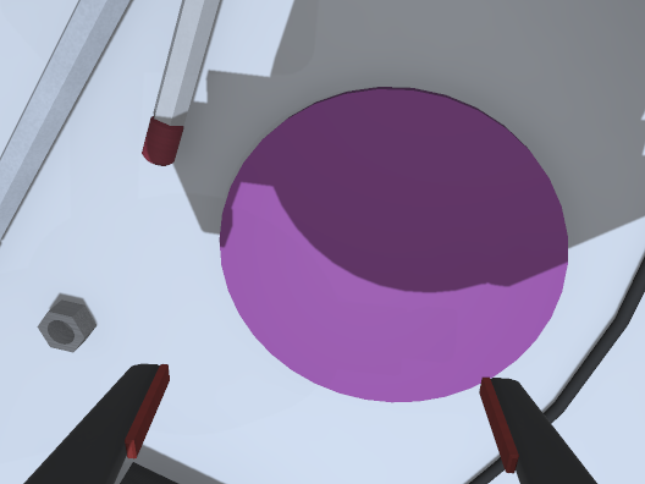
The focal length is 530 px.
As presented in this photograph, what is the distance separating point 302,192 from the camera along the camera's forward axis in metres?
0.130

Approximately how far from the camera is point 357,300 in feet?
0.461

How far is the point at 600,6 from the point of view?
10.7 centimetres

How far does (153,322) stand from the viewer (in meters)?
0.159

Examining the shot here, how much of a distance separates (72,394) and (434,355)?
0.390 ft

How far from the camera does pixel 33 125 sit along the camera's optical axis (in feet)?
0.422

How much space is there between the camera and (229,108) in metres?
0.128

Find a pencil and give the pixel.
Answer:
(53,98)

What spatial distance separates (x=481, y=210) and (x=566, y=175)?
21 mm

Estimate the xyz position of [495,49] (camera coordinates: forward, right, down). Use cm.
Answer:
(11.3, 3.8, -4.2)

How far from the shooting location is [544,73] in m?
0.114

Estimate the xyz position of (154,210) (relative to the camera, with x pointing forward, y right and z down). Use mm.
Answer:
(144, -45, -8)

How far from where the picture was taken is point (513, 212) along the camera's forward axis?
0.406ft

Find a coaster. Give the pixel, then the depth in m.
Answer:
(393, 245), 0.132 m

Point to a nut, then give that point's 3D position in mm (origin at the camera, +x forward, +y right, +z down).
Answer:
(61, 331), at (163, -79, 27)

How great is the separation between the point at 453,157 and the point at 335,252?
38 millimetres

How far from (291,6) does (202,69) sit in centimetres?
2.6
